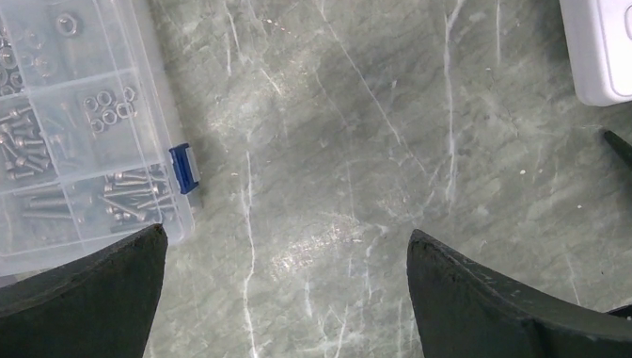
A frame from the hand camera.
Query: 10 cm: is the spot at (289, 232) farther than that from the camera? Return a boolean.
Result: true
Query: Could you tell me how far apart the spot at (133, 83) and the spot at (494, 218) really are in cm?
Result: 23 cm
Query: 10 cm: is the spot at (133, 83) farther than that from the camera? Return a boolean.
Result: true
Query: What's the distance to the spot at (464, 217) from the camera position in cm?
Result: 27 cm
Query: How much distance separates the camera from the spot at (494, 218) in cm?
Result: 27 cm
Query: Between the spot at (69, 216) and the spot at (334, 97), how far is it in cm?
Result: 17 cm
